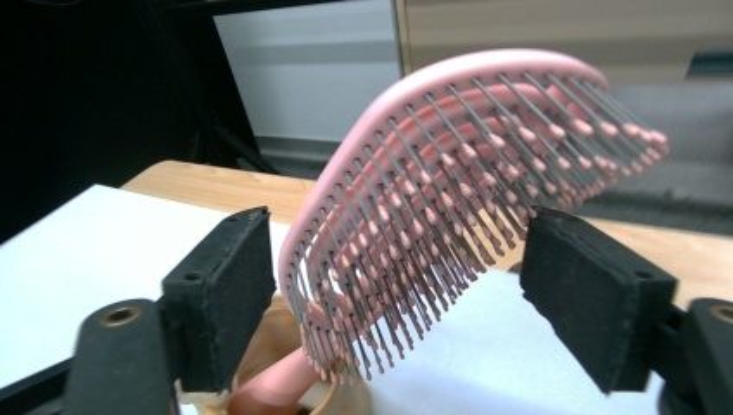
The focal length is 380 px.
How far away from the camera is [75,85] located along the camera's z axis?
46.18 inches

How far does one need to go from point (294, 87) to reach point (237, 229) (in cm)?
153.0

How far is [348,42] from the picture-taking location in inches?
51.58

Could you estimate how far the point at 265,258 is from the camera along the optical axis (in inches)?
3.81

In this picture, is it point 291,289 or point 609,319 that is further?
point 291,289

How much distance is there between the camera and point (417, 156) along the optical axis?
0.075 metres

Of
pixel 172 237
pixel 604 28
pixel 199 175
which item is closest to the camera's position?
pixel 172 237

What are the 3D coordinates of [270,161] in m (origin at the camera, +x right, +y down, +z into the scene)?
(-0.440, -0.219, 1.754)

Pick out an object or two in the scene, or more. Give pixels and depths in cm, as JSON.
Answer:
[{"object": "pink brush", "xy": [450, 182], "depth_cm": 7.8}]

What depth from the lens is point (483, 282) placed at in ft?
0.899

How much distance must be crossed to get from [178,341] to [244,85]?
1715 millimetres

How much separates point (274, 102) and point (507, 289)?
4.976ft

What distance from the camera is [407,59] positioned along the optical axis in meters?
1.296

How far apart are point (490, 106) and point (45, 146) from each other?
1480 mm

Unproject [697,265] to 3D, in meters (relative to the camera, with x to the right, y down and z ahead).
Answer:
(0.241, 0.041, 0.269)

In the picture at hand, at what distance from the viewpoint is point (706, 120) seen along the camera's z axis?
4.529 feet

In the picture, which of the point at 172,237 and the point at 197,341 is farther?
the point at 172,237

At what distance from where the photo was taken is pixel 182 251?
362 millimetres
